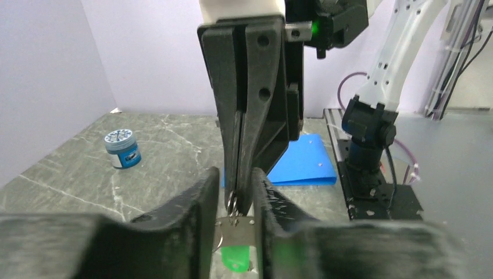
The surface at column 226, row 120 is 26 centimetres above the table.
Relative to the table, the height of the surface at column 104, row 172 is 0 centimetres.
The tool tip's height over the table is 25 centimetres.
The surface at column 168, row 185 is 0 centimetres above the table.
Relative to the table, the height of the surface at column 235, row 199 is 22 centimetres.
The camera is 34 centimetres above the table.
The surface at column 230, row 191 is 23 centimetres above the table.
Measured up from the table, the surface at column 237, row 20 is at 32 centimetres.
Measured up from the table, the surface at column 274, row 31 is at 32 centimetres.
